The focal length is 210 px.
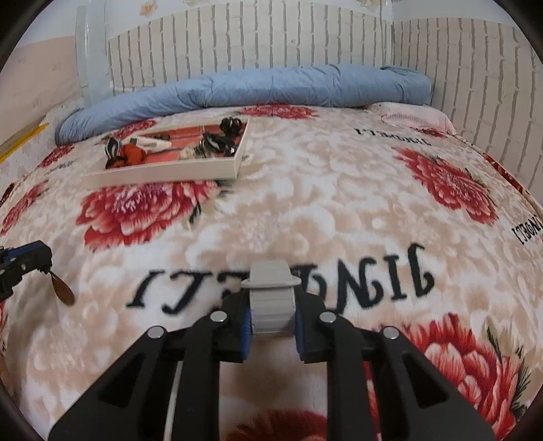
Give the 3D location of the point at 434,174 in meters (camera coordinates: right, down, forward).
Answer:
(0.339, -0.100, 0.331)

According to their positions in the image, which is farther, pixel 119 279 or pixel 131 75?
pixel 131 75

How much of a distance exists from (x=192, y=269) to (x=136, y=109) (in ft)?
2.937

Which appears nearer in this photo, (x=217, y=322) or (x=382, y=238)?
(x=217, y=322)

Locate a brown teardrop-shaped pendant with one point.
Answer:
[62,288]

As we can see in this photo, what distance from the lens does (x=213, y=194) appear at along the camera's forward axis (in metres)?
0.273

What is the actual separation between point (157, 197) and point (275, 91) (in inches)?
25.98

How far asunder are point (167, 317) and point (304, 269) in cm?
12.2

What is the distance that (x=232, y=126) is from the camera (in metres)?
0.411

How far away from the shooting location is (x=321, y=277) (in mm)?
168

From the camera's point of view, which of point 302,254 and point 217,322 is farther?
point 302,254

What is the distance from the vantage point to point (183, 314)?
0.143m

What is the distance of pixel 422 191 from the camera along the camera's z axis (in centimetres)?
27.6

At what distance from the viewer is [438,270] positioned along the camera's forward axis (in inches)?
6.33

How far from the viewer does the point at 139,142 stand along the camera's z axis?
1.203 ft

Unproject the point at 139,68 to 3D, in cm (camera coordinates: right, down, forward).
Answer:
(-83.6, -96.9, 84.1)

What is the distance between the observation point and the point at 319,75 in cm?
70.0

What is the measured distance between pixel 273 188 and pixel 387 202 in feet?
0.509
